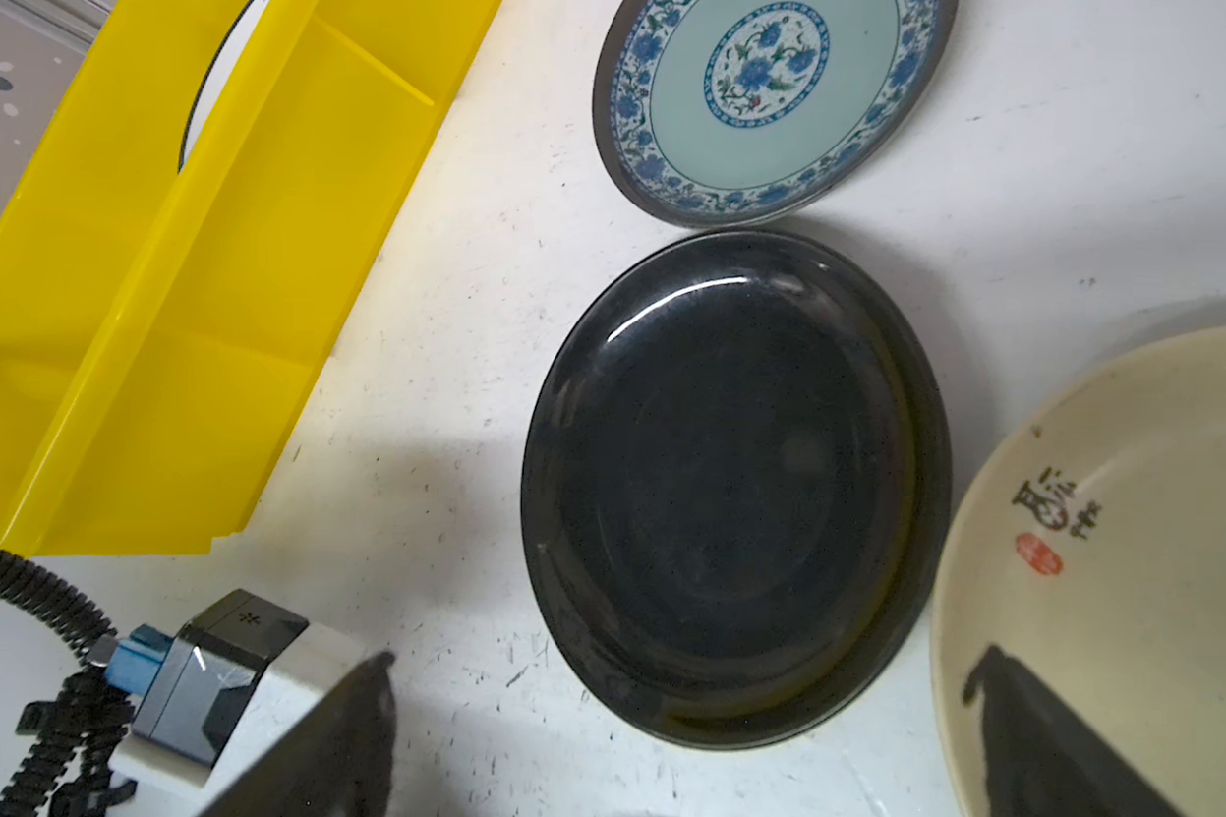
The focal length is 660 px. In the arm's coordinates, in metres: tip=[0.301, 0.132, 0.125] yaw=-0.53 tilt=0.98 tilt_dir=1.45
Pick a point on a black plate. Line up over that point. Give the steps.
Black plate: pixel (734, 463)
Where the gripper would land: (880, 663)
Gap right in the picture ≈ -0.048 m
Gap up in the picture ≈ 0.056 m
Picture right, in the arm's axes = (cos(yaw), sin(yaw)) = (cos(-0.53), sin(-0.53)) = (0.863, -0.506)
Picture up, in the arm's axes = (-sin(yaw), cos(yaw)) = (0.506, 0.863)
Move = gap right × picture right + gap up × picture up = -0.048 × (0.863, -0.506) + 0.056 × (0.506, 0.863) = (-0.013, 0.073) m
Target = tip + move = (0.301, 0.132) + (-0.013, 0.073) = (0.288, 0.205) m
Length of the move = √((-0.013)² + 0.073²) = 0.074 m
Lined up to begin with (within 0.02 m)? 0.074 ≥ 0.02, so no
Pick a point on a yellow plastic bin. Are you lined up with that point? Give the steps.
Yellow plastic bin: pixel (132, 349)
Where the gripper would land: (880, 663)
Gap right in the picture ≈ -0.287 m
Gap up in the picture ≈ 0.106 m
Picture right, in the arm's axes = (cos(yaw), sin(yaw)) = (cos(-0.53), sin(-0.53)) = (0.863, -0.506)
Picture up, in the arm's axes = (-sin(yaw), cos(yaw)) = (0.506, 0.863)
Move = gap right × picture right + gap up × picture up = -0.287 × (0.863, -0.506) + 0.106 × (0.506, 0.863) = (-0.194, 0.237) m
Target = tip + move = (0.301, 0.132) + (-0.194, 0.237) = (0.107, 0.369) m
Length of the move = √((-0.194)² + 0.237²) = 0.306 m
Lined up (within 0.02 m)? 0.306 ≥ 0.02, so no
